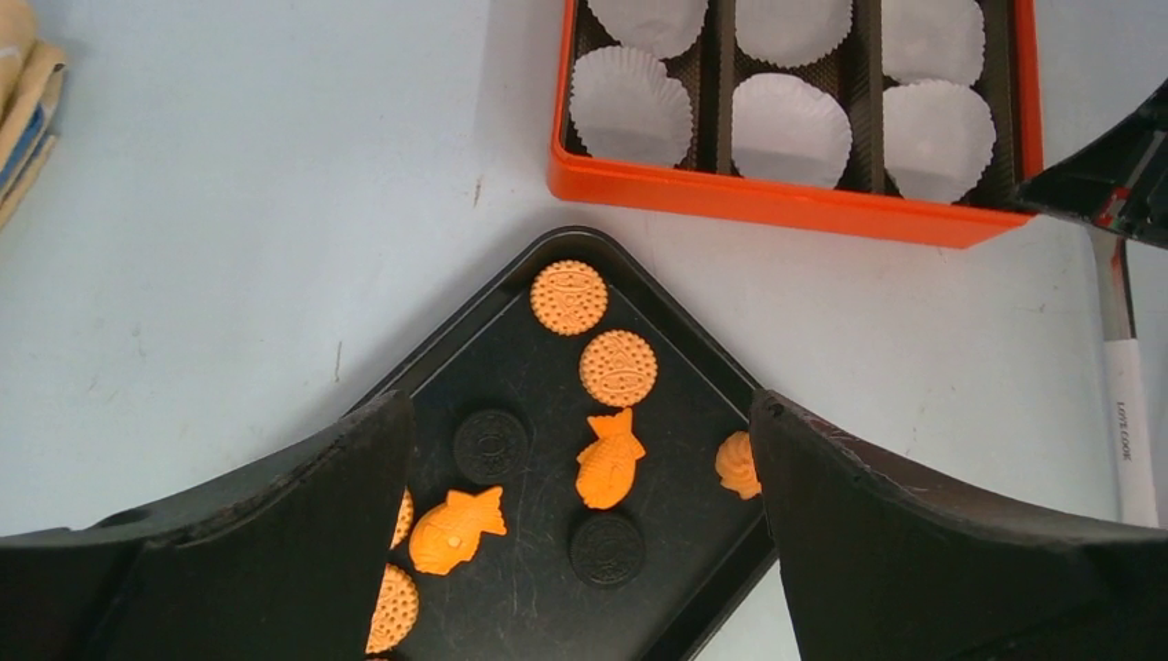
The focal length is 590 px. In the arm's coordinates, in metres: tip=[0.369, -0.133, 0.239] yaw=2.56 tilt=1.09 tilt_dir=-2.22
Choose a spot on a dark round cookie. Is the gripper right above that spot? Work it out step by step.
Dark round cookie: at (606, 547)
Where the gripper would land: (536, 432)
Gap right in the picture ~ 0.042 m
Gap up in the picture ~ -0.068 m
Picture right, in the arm's axes = (cos(yaw), sin(yaw)) = (cos(2.56), sin(2.56)) = (-0.836, 0.549)
Picture up, in the arm's axes = (-sin(yaw), cos(yaw)) = (-0.549, -0.836)
Move = gap right * picture right + gap up * picture up = 0.042 * (-0.836, 0.549) + (-0.068) * (-0.549, -0.836) = (0.002, 0.080) m
Target = tip + move = (0.369, -0.133) + (0.002, 0.080) = (0.371, -0.053) m
Length of the move = sqrt(0.002**2 + 0.080**2) = 0.080 m
Lined up (within 0.02 m)? 0.080 >= 0.02, so no
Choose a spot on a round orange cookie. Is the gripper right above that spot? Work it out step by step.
Round orange cookie: at (619, 361)
Where the gripper would land: (536, 432)
Gap right in the picture ~ 0.052 m
Gap up in the picture ~ 0.043 m
Picture right, in the arm's axes = (cos(yaw), sin(yaw)) = (cos(2.56), sin(2.56)) = (-0.836, 0.549)
Picture up, in the arm's axes = (-sin(yaw), cos(yaw)) = (-0.549, -0.836)
Move = gap right * picture right + gap up * picture up = 0.052 * (-0.836, 0.549) + 0.043 * (-0.549, -0.836) = (-0.067, -0.007) m
Target = tip + move = (0.369, -0.133) + (-0.067, -0.007) = (0.302, -0.140) m
Length of the move = sqrt((-0.067)**2 + (-0.007)**2) = 0.067 m
Lined up (within 0.02 m)? 0.067 >= 0.02, so no
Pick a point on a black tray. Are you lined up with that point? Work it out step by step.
Black tray: at (513, 609)
Where the gripper would land: (536, 432)
Gap right in the picture ~ -0.012 m
Gap up in the picture ~ -0.104 m
Picture right, in the arm's axes = (cos(yaw), sin(yaw)) = (cos(2.56), sin(2.56)) = (-0.836, 0.549)
Picture up, in the arm's axes = (-sin(yaw), cos(yaw)) = (-0.549, -0.836)
Move = gap right * picture right + gap up * picture up = -0.012 * (-0.836, 0.549) + (-0.104) * (-0.549, -0.836) = (0.067, 0.080) m
Target = tip + move = (0.369, -0.133) + (0.067, 0.080) = (0.436, -0.053) m
Length of the move = sqrt(0.067**2 + 0.080**2) = 0.104 m
Lined up (within 0.02 m)? 0.104 >= 0.02, so no
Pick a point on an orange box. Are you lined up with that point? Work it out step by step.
Orange box: at (857, 212)
Where the gripper would land: (536, 432)
Gap right in the picture ~ 0.200 m
Gap up in the picture ~ 0.135 m
Picture right, in the arm's axes = (cos(yaw), sin(yaw)) = (cos(2.56), sin(2.56)) = (-0.836, 0.549)
Picture up, in the arm's axes = (-sin(yaw), cos(yaw)) = (-0.549, -0.836)
Move = gap right * picture right + gap up * picture up = 0.200 * (-0.836, 0.549) + 0.135 * (-0.549, -0.836) = (-0.241, -0.003) m
Target = tip + move = (0.369, -0.133) + (-0.241, -0.003) = (0.128, -0.136) m
Length of the move = sqrt((-0.241)**2 + (-0.003)**2) = 0.241 m
Lined up (within 0.02 m)? 0.241 >= 0.02, so no
